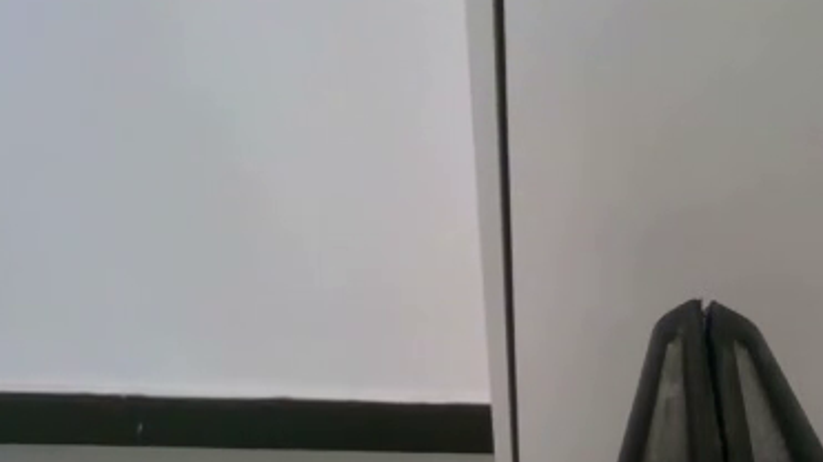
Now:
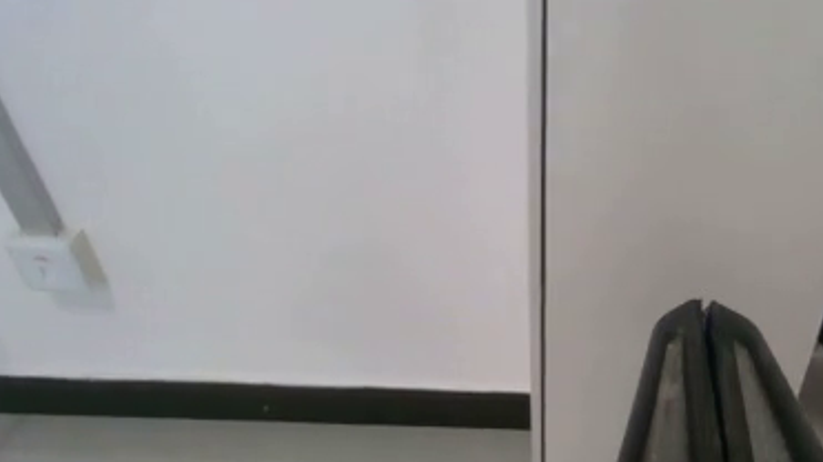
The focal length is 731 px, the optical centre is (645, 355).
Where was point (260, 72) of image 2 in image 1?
out of view
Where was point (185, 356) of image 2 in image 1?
[6, 354]
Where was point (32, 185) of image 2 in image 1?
out of view
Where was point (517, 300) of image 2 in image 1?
[481, 269]
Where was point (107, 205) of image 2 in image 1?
out of view
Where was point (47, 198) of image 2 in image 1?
out of view
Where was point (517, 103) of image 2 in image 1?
out of view
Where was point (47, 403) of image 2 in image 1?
out of view
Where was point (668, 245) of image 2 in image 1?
[747, 95]
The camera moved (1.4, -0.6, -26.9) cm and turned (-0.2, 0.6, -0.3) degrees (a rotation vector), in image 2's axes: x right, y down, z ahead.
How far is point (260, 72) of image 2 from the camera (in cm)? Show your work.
Same point in image 1: out of view, so can't triangulate
Depth by eye ≈ 65.5 cm
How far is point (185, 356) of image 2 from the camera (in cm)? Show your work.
Same point in image 1: (6, 354)
Lens distortion: small
Without the rotation = (6, 354) rotated by (0.2, -0.6, 0.3) degrees = (-8, 348)
Parallax in x = -8 - 185 = -193 px
Pixels from centre = -8 - 645 = -653 px
Depth = (focal length * move right - pixels from centre * move ahead) / parallax = (731 * 1.4 - (-653) * (-26.9)) / (-193) = (1023.4 - 17565.7) / (-193) = -16542.3 / (-193) = 85.7 cm
